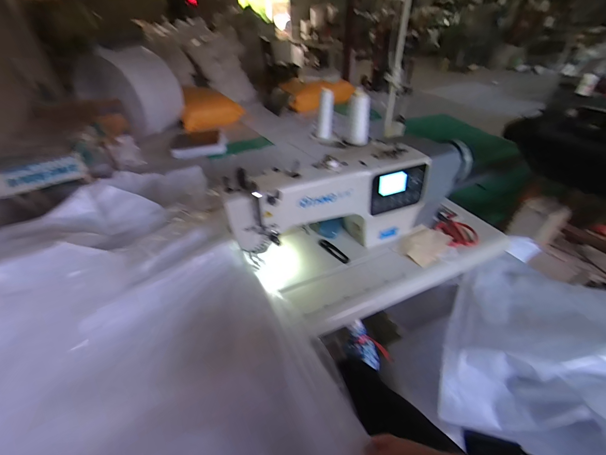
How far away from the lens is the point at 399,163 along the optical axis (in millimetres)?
583

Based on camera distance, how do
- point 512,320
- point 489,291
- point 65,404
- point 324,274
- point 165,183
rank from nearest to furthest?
1. point 65,404
2. point 324,274
3. point 512,320
4. point 489,291
5. point 165,183

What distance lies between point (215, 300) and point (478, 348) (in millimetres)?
699

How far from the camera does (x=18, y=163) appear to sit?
67.38 inches

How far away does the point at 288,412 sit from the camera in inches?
17.64

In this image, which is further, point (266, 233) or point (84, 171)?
point (84, 171)

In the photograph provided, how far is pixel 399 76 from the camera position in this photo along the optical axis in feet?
2.792

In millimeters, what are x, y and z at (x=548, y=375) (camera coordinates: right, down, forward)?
(588, 355, 639)

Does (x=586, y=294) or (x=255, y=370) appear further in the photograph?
(x=586, y=294)

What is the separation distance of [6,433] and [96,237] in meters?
0.331

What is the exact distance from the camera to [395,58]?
0.824m

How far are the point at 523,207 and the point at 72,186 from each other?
2854 millimetres

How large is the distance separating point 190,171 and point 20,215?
1114 mm

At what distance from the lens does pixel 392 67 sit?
84.9 centimetres

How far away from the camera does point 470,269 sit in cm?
85.9

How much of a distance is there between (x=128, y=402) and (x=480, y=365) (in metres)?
0.834

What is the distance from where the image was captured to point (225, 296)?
0.560 meters

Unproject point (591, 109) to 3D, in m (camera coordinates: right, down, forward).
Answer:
(1.247, -0.510, 1.150)

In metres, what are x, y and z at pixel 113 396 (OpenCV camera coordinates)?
(-0.341, 0.305, 0.480)

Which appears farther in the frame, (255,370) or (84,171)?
(84,171)

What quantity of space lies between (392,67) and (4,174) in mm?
2158

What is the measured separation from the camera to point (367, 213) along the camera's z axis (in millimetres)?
613

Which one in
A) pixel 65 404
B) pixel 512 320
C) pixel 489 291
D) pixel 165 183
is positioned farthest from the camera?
pixel 165 183
